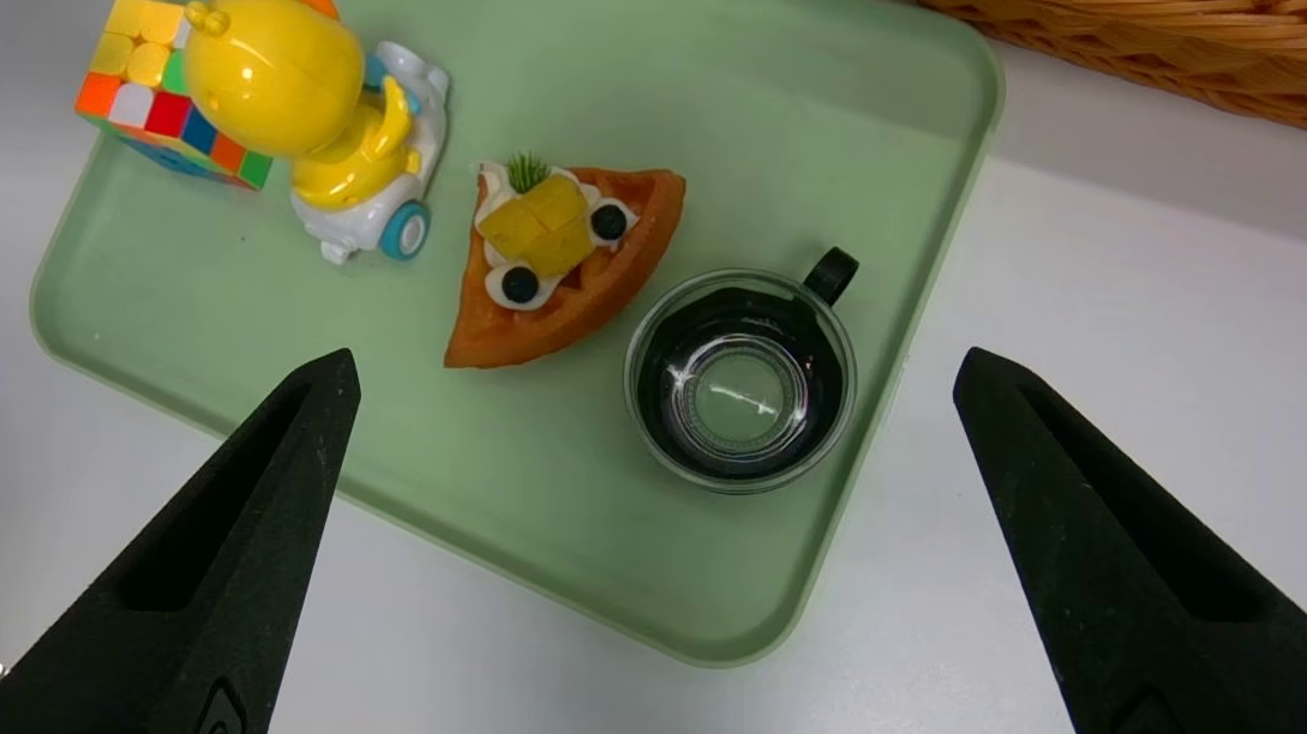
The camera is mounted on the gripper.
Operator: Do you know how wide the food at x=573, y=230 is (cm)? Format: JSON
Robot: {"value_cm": 6.8}
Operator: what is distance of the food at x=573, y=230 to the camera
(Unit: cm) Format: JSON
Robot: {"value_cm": 27.4}
